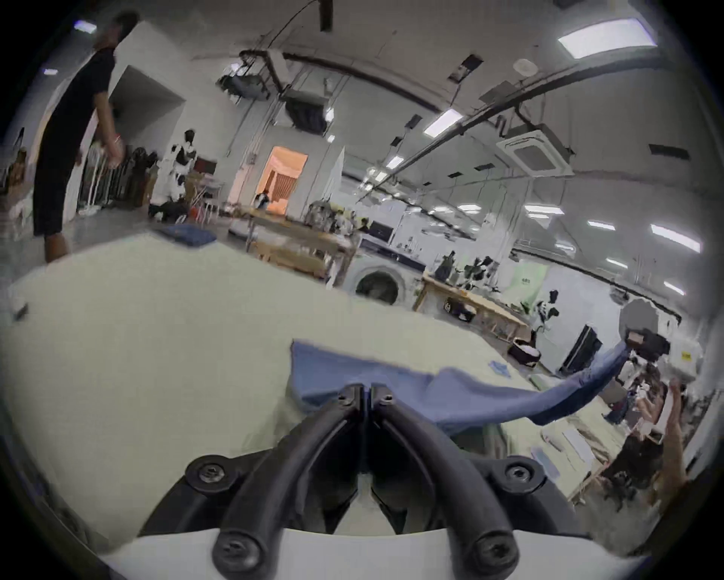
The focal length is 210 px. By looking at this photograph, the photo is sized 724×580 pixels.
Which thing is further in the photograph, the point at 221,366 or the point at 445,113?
the point at 445,113

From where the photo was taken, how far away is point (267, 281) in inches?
31.45

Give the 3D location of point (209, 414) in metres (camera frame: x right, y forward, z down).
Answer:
(-0.235, 0.238, 0.190)

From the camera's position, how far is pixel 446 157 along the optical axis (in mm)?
7353

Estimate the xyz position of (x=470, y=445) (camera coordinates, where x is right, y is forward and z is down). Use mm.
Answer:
(262, 391, 374)

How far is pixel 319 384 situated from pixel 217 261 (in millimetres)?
671

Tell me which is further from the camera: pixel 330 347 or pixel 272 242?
pixel 272 242

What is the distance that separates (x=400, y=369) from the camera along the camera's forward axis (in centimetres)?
59.3

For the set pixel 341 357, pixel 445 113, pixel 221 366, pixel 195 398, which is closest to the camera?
pixel 195 398

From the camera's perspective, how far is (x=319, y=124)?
4.57 m

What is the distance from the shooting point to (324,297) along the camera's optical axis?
0.92 m

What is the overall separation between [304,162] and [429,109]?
3.85 metres

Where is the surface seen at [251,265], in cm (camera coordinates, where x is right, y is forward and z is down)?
(-49.3, 87.2, -11.1)

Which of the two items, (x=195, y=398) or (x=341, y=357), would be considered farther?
(x=341, y=357)

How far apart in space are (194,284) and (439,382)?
0.77m

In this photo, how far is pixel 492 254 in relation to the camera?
6247 mm

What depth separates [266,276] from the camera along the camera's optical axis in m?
0.83

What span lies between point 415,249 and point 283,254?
7.61 metres

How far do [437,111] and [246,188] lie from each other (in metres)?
5.41

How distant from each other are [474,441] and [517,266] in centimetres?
618.9

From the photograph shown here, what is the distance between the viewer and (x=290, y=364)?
1.451 feet

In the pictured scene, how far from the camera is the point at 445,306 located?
482.6 centimetres

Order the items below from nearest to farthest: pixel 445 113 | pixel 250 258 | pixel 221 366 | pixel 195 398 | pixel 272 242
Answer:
1. pixel 195 398
2. pixel 221 366
3. pixel 250 258
4. pixel 272 242
5. pixel 445 113
